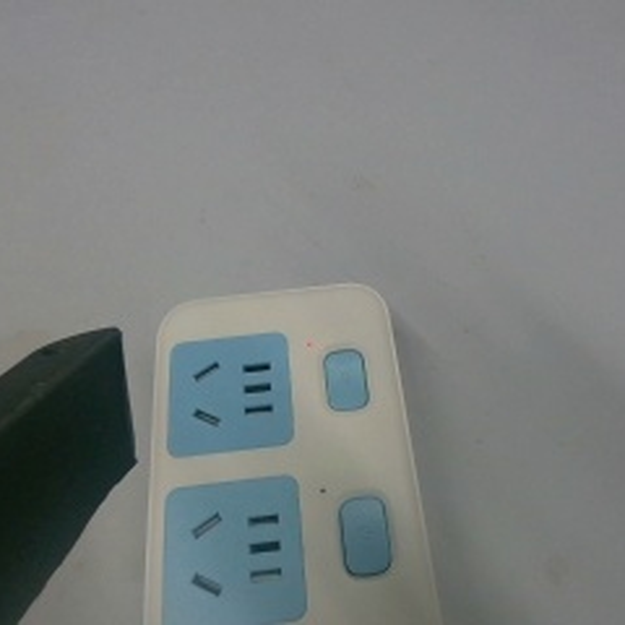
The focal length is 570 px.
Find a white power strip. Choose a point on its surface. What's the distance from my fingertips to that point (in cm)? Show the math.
Where the fingertips would meet: at (398, 345), depth: about 11.2 cm
White power strip: at (282, 457), depth: about 14.9 cm
Ahead = object depth - fingertip depth = 14.9 - 11.2 = 3.7 cm
Right of the fingertips: about -2.7 cm
Down from the fingertips: about 3.2 cm
Distance = sqrt(ahead^2 + right^2 + down^2) = sqrt(3.7^2 + (-2.7)^2 + 3.2^2) = 5.6 cm
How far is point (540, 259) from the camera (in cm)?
21.0
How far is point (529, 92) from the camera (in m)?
0.252
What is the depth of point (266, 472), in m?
0.147
